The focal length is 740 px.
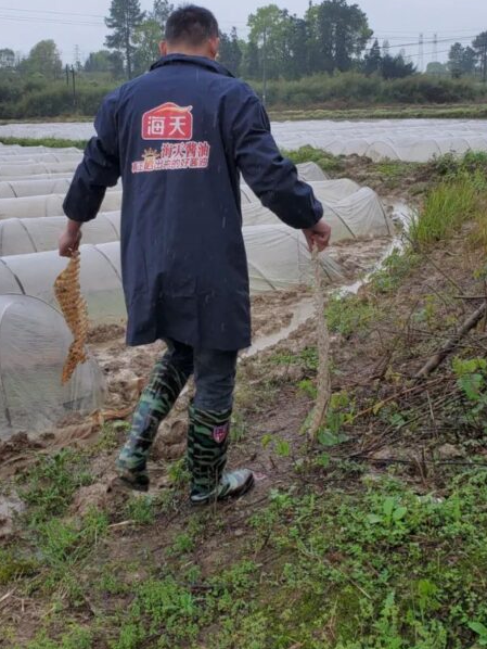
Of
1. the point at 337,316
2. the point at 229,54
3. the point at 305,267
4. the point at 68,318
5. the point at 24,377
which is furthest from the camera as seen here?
the point at 229,54

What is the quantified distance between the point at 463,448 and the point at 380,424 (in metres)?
0.38

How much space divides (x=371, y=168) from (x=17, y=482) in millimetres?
11184

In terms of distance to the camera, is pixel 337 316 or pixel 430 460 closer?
pixel 430 460

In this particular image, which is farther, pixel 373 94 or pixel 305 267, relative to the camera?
pixel 373 94

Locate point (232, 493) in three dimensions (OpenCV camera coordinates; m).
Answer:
(-0.04, 0.64, 2.84)

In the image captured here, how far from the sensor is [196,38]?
8.74ft

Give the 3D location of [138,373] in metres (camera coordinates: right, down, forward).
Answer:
(-0.75, 0.35, 5.21)

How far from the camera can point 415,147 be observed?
49.5ft

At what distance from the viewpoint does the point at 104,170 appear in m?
2.81

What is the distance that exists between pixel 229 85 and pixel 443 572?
5.57 ft

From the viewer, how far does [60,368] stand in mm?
4306

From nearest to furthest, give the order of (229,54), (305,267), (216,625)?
(216,625)
(305,267)
(229,54)

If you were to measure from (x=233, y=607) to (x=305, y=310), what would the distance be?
471cm

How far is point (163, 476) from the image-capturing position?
3.26 m

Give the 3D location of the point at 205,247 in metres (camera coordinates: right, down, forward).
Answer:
(-0.13, -0.26, 2.52)

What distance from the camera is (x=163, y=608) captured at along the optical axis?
7.35 ft

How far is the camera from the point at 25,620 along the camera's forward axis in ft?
7.55

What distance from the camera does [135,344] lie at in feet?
8.56

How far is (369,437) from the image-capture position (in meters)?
3.06

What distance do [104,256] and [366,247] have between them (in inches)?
145

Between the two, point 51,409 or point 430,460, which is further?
point 51,409

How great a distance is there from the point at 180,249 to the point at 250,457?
1139 millimetres
